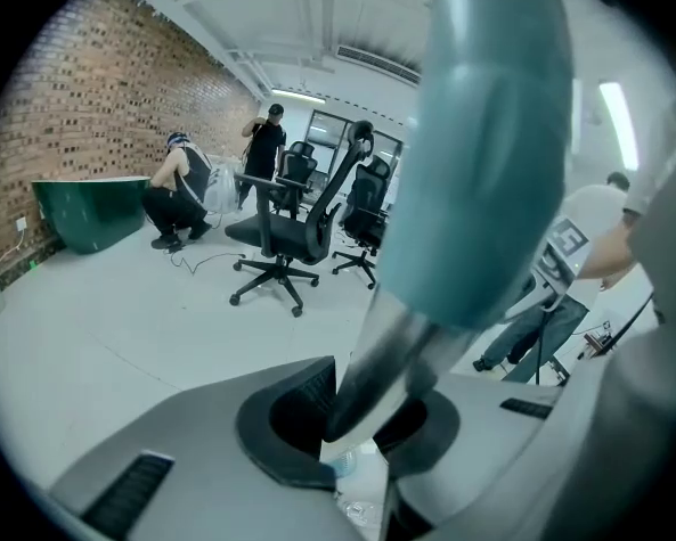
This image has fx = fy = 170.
[request] What's the distance to the broom @ (391, 347) from the camera position in metres?
[reply] 0.064 m
[request] From this vantage point, how far off is the spot at pixel (208, 329) in metres?
[reply] 0.747 m
[request] How far does the spot at pixel (385, 136) lie from the point of view of this shot in metres?
[reply] 3.951 m
[request] Where along the depth axis is the spot at pixel (205, 172), counting from the camera in metres?
[reply] 1.168 m
[request] Along the viewing direction, how far away is the spot at pixel (374, 369) in metres?
[reply] 0.066 m
[request] Tell me whether the spot at pixel (195, 169) is closer to the camera than the spot at pixel (206, 371).
[reply] No
